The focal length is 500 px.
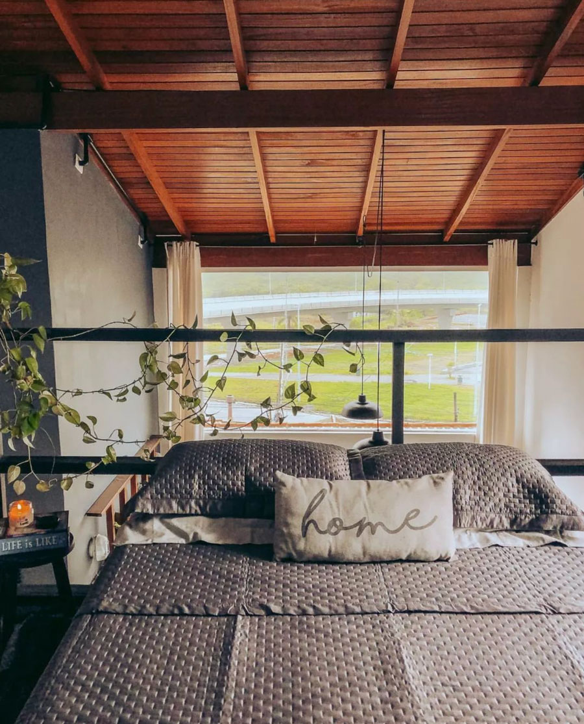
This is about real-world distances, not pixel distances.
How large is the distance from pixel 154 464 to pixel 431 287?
432 cm

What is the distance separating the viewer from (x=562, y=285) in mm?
4445

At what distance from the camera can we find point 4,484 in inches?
67.9

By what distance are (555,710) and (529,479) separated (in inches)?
26.6

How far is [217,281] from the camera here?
17.9 ft

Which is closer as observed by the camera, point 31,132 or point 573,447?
point 31,132

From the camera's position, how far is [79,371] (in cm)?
342

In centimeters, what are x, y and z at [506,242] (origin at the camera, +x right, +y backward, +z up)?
(209, -491, 116)

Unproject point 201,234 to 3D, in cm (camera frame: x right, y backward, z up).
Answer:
(-91, -509, 128)

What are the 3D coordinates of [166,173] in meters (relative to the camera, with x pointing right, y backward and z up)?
(-1.00, -4.00, 1.49)

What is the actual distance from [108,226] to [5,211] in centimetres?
112

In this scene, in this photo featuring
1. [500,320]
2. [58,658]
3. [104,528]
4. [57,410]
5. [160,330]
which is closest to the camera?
[58,658]

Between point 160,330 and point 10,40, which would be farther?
point 10,40

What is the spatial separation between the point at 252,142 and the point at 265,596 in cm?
310

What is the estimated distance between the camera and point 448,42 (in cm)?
278

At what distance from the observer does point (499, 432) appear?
5000mm

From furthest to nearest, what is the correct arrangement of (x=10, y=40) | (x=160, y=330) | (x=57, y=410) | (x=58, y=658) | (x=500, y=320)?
(x=500, y=320) → (x=10, y=40) → (x=160, y=330) → (x=57, y=410) → (x=58, y=658)

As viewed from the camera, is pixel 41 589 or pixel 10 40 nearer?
pixel 41 589

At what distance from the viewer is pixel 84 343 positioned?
3.48 m

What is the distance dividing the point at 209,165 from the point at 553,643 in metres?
3.76

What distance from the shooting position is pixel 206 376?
1.57 metres

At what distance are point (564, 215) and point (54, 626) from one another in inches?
182

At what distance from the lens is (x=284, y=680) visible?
0.86 m
